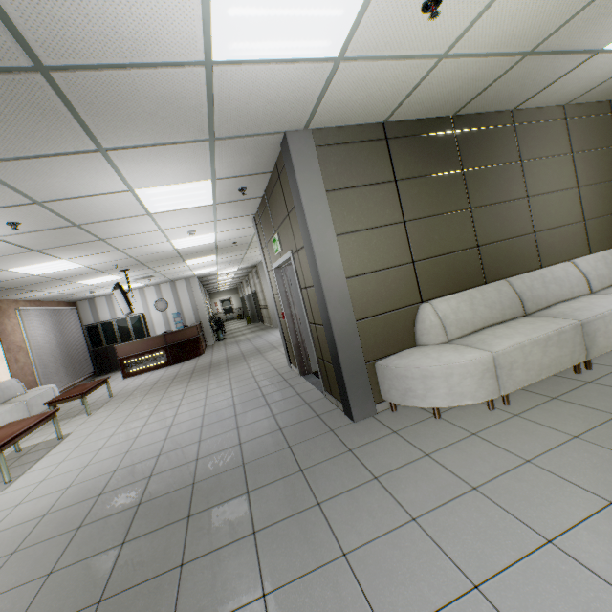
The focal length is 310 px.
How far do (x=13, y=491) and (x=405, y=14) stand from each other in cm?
639

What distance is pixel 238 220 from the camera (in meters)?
6.35

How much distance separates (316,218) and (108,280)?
9.04 meters

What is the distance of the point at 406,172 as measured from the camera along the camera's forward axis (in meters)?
3.71

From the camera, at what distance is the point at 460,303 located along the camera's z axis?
3705 mm

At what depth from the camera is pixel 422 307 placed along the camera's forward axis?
12.0ft

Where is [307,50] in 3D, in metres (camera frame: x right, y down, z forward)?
(0.01, -1.86, 2.22)

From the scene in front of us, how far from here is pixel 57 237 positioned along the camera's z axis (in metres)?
4.81

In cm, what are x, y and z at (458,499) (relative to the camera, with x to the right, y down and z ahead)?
(102, 130, 205)

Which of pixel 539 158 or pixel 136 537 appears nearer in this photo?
pixel 136 537

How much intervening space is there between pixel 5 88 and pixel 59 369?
36.6 feet

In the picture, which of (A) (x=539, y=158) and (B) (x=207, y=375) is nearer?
(A) (x=539, y=158)

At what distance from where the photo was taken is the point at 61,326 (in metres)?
11.1

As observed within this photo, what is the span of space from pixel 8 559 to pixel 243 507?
203cm

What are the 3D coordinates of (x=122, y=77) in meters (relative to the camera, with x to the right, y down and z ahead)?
(-1.24, -1.54, 2.07)

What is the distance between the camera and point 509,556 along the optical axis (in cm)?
161

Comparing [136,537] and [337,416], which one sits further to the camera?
[337,416]

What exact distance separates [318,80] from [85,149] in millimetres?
2159

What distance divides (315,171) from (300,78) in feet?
3.10

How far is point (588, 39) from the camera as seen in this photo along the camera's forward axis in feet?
9.63

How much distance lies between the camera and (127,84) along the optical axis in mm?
2139

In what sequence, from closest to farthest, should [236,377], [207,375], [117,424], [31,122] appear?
1. [31,122]
2. [117,424]
3. [236,377]
4. [207,375]

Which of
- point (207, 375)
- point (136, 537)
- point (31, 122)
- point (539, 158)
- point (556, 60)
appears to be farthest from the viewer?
point (207, 375)
